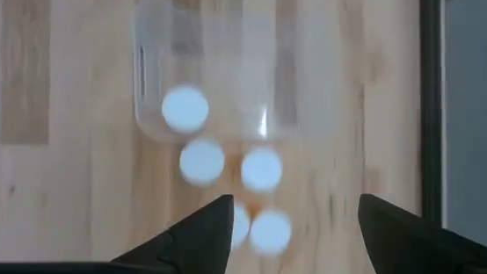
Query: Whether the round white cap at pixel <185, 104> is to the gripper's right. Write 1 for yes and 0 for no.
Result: 0
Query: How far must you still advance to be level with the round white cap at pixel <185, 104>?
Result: 7 in.
